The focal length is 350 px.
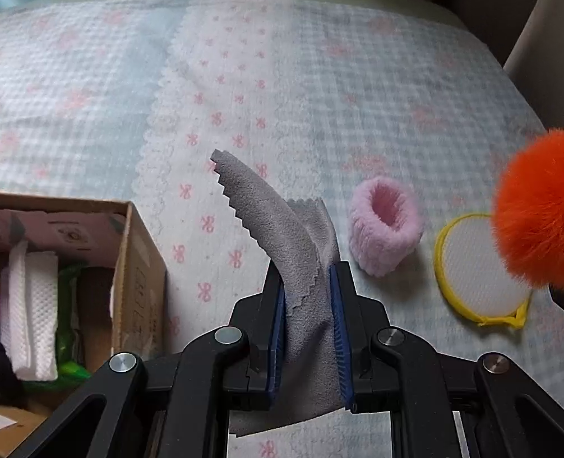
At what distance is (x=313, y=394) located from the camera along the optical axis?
10.2cm

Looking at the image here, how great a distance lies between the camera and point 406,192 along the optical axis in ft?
0.875

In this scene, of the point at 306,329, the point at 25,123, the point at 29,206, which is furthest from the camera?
the point at 25,123

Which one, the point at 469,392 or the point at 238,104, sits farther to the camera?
the point at 238,104

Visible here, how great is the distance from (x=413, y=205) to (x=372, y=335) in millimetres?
200

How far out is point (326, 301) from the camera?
0.354ft

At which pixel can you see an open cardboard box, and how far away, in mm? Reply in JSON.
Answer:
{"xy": [134, 265], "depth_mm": 188}

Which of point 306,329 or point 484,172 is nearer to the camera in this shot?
point 306,329

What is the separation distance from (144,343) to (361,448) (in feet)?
0.553

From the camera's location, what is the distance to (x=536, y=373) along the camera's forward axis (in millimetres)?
234

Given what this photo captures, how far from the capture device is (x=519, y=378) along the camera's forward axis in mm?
59

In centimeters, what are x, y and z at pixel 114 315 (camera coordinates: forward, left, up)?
(16.1, 8.7, -4.6)

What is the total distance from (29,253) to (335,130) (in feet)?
1.037

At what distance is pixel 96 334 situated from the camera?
0.777ft

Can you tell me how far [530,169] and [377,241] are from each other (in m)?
0.154

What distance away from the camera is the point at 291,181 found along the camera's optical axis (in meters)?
0.322

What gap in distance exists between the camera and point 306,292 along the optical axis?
10.7cm

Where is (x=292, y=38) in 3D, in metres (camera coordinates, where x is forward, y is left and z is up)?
(0.427, -0.011, 0.261)

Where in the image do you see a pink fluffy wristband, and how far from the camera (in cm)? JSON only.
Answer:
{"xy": [384, 226], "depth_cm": 24.6}

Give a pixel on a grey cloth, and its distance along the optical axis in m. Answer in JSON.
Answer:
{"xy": [277, 226], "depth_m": 0.112}
